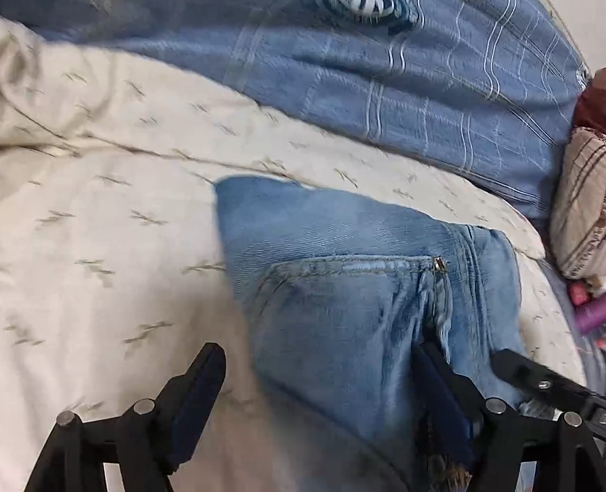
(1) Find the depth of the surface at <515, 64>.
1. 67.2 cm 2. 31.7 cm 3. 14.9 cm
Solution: 2
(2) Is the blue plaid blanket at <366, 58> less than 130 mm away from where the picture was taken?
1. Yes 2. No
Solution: 2
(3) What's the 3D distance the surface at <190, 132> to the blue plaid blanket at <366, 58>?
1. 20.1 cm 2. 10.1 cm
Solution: 1
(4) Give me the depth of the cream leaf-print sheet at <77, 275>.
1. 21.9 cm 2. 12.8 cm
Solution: 2
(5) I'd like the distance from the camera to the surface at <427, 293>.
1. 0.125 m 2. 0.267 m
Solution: 1
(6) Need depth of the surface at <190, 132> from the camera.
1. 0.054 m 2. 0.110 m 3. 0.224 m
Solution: 3
